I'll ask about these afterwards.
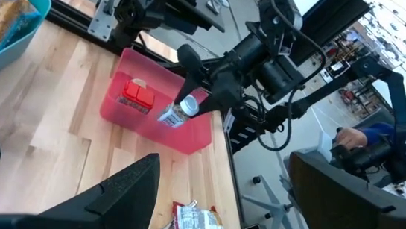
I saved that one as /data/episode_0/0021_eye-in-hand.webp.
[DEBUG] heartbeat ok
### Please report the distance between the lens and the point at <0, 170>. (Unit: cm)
33.4

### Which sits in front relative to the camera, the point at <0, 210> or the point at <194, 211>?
point at <0, 210>

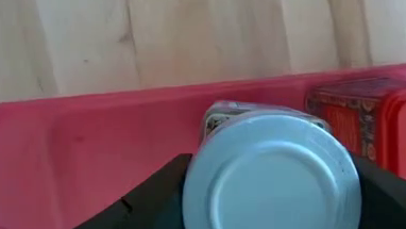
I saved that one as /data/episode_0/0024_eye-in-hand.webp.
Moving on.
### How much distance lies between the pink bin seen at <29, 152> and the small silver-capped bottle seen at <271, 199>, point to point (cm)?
16.1

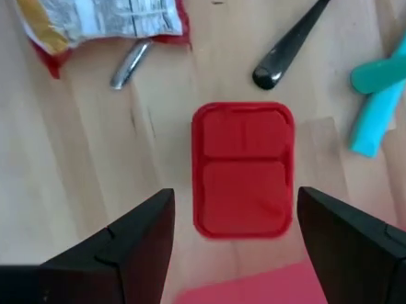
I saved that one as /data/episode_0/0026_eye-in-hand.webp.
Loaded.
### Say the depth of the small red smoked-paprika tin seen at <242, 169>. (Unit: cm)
13.5

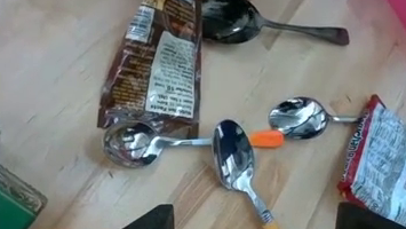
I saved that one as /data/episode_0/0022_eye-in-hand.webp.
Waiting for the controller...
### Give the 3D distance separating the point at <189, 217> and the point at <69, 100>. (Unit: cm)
12.4

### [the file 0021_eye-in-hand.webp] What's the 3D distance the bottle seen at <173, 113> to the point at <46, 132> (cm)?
22.4

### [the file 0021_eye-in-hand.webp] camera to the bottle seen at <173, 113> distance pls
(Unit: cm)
48.7

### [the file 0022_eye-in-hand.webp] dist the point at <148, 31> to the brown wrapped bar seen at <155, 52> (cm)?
1.7

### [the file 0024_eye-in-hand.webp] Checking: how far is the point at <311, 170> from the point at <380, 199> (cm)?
1.7

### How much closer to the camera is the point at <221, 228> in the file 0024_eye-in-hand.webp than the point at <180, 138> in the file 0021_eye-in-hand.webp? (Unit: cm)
45.2

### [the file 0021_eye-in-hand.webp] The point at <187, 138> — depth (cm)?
53.6

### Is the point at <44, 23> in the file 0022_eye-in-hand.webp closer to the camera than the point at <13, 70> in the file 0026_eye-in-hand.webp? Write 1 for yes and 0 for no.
0

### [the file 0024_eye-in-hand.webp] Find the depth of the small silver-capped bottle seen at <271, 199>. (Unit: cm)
8.3

